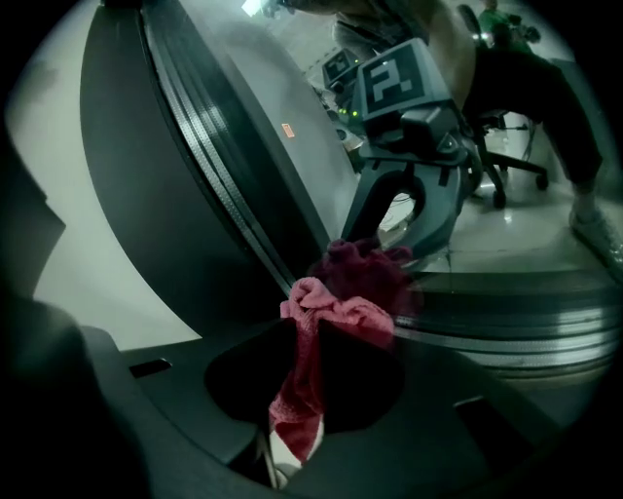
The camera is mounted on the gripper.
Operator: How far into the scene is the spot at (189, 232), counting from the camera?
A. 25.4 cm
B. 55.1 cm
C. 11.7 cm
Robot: C
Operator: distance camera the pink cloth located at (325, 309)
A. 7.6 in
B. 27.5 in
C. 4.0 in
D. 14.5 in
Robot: C
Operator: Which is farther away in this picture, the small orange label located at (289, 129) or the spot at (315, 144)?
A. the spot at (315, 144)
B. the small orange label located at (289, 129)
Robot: A
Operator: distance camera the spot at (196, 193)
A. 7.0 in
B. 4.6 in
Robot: B
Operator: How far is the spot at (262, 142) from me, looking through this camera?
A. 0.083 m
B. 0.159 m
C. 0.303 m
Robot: B
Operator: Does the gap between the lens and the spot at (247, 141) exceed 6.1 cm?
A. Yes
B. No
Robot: A
